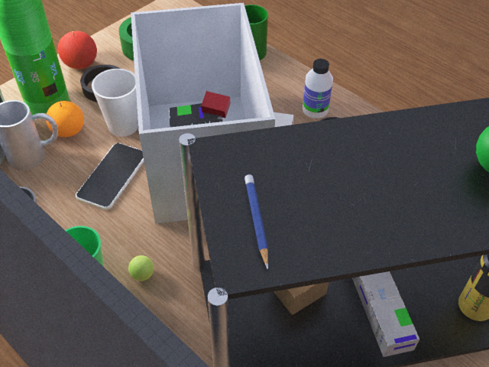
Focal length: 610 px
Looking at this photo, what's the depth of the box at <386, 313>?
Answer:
88.9cm
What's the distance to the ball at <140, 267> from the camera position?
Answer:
95.0cm
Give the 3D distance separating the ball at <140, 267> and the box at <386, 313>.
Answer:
37.8cm
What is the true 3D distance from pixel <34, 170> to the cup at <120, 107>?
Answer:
19.7cm
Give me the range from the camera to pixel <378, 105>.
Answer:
222.4cm
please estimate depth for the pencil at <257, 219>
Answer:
68.0cm
